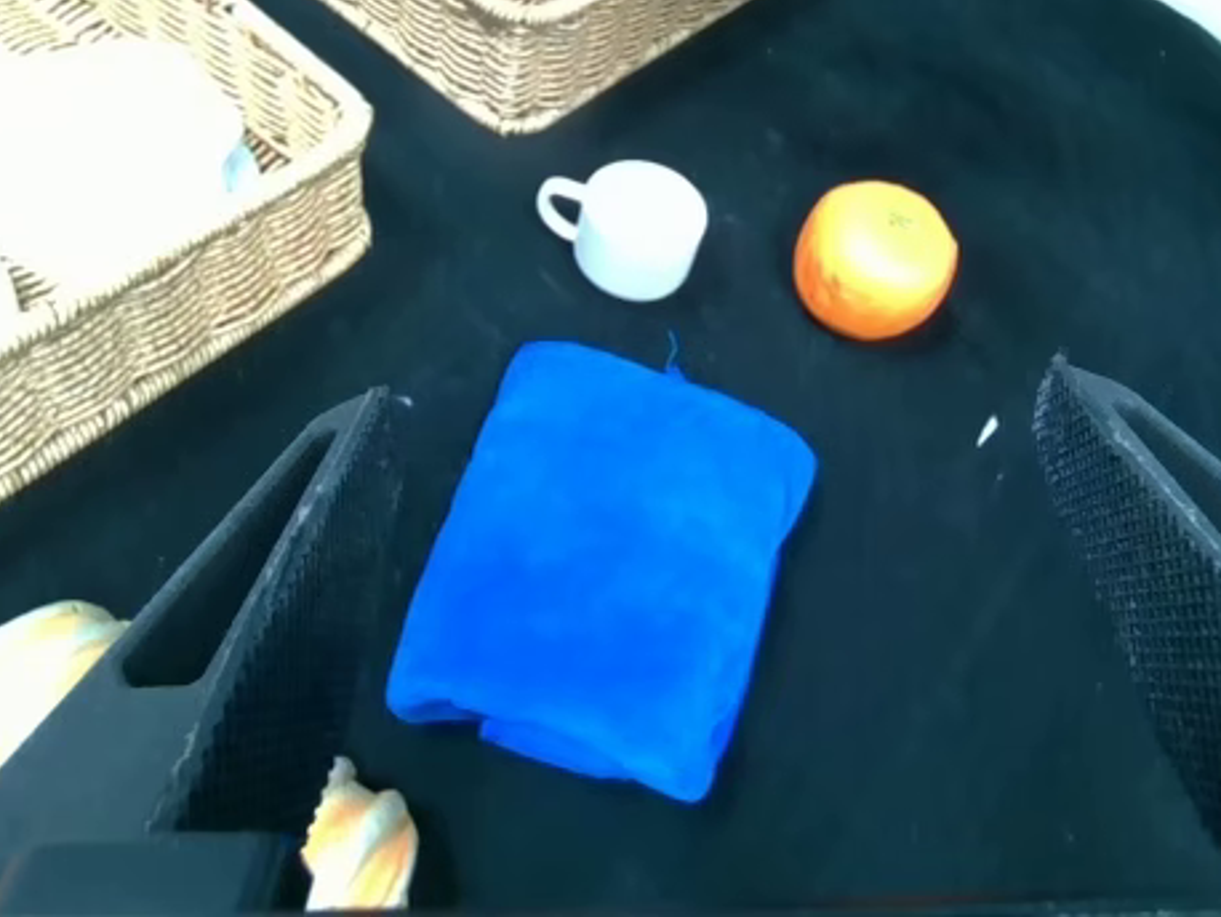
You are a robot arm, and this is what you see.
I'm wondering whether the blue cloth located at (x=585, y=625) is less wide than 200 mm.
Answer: yes
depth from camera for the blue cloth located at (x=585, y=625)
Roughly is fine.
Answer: 27 cm, roughly.
